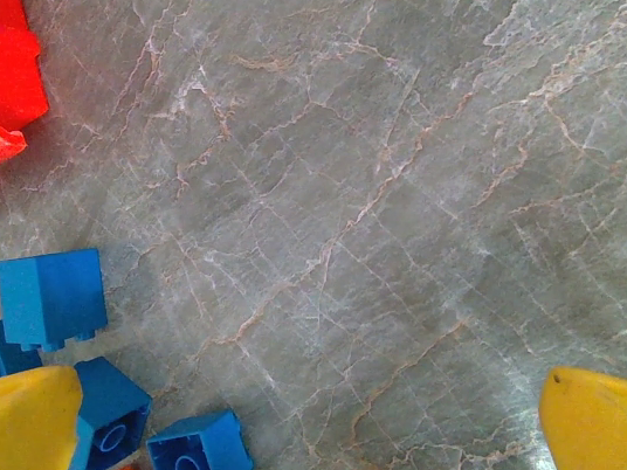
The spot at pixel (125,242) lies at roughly 21.4 cm from the camera.
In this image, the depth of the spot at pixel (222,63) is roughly 17.9 cm.
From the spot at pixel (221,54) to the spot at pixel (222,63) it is 0.4 cm.
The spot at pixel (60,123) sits 22.8 cm from the camera.
